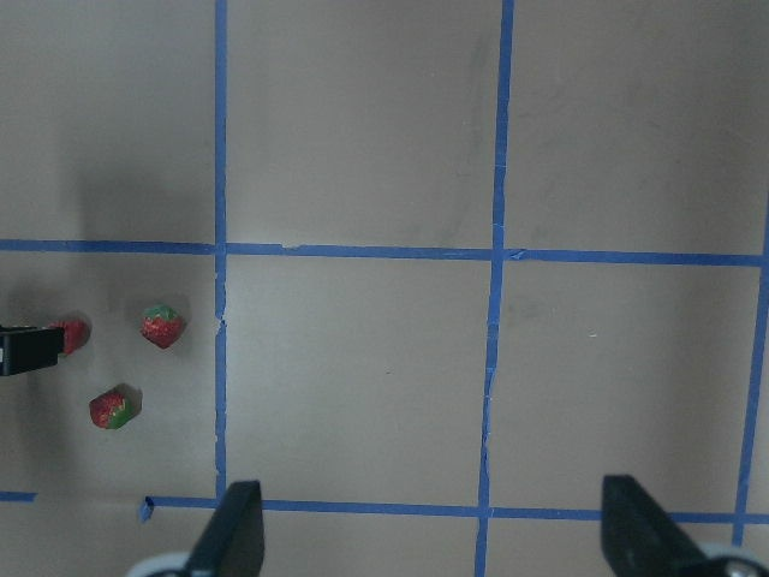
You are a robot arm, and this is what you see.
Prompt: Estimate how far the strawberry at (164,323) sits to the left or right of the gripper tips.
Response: The lateral offset of the strawberry at (164,323) from the gripper fingertips is 203 millimeters to the left.

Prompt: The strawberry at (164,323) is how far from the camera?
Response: Measured from the camera, the strawberry at (164,323) is 471 millimeters away.

